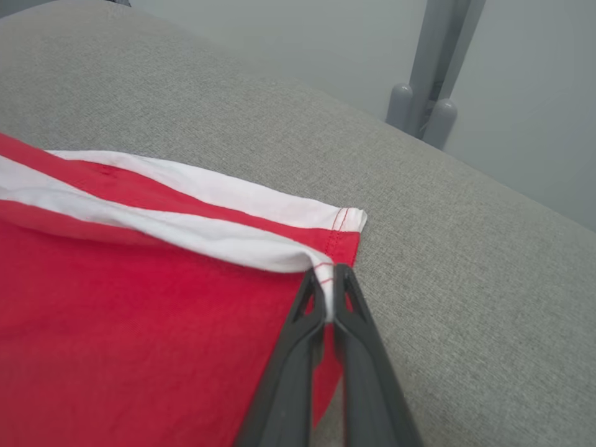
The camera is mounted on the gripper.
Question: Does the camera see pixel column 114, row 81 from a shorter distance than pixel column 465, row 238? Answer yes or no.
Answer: No

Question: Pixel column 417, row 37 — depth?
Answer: About 44.7 centimeters

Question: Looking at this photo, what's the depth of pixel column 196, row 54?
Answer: About 36.4 centimeters

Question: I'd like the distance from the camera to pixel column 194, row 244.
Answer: About 16.2 centimeters

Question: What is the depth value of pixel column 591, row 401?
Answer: About 13.1 centimeters

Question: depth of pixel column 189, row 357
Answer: About 14.7 centimeters

